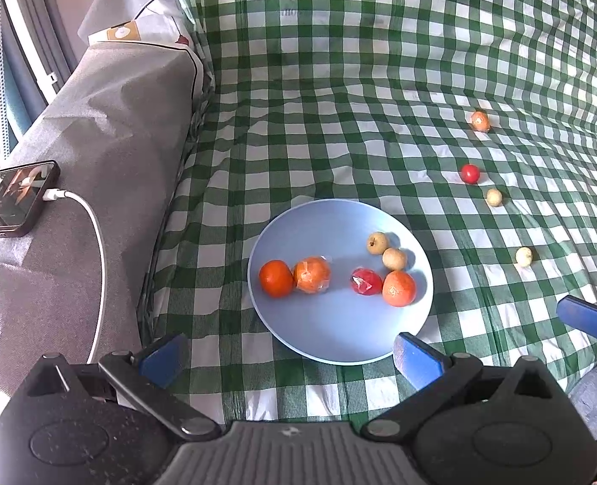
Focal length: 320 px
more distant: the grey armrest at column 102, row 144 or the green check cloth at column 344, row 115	green check cloth
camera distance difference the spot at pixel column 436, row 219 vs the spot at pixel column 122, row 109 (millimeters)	107
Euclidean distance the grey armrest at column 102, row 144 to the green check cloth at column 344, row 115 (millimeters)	392
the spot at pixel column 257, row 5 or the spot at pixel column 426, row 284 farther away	spot at pixel column 257, row 5
